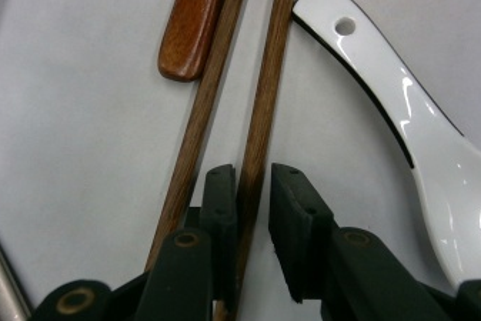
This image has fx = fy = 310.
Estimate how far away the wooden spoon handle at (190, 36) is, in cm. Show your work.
Physical size ≈ 1.6 cm
Edge pixels: (166, 29), (210, 42)
Apparent size = √((210 − 166)² + (42 − 29)²) = 46 px
Distance from the camera = focal length × physical size ÷ apparent size = 310 × 1.6 ÷ 46 = 10.8 cm
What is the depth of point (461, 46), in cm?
10.6
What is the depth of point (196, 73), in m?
0.11
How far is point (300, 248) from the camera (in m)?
0.07
